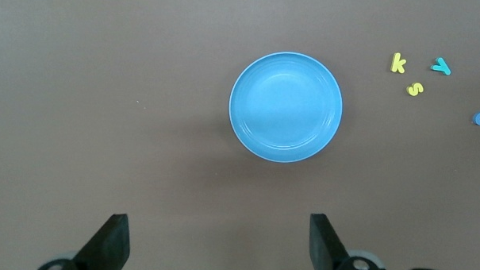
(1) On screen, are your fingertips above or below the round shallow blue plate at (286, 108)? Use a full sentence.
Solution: In the image, the fingertips are below the round shallow blue plate at (286, 108).
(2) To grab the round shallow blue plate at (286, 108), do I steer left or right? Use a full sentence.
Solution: Relative to the end effector, the round shallow blue plate falls on the right.
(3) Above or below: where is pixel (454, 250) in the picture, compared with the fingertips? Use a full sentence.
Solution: Pixel (454, 250) appears below the fingertips in the picture.
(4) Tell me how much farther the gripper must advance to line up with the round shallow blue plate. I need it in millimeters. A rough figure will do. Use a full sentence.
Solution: The along-axis distance from the fingertips to the round shallow blue plate works out to 395 millimetres.
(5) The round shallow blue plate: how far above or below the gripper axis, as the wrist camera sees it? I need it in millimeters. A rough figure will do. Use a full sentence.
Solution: According to the wrist camera, the round shallow blue plate sits relative to the claw's center line at 20 millimetres up.
